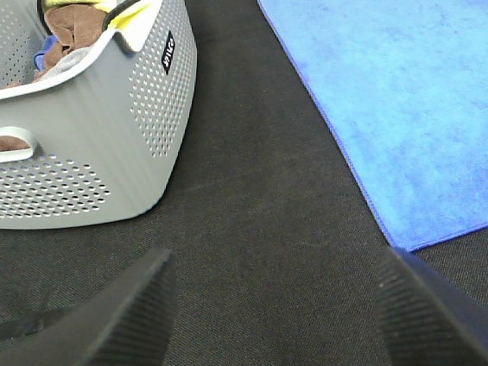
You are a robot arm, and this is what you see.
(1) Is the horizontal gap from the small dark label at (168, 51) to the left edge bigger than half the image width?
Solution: No
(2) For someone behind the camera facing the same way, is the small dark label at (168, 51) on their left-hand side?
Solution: Yes
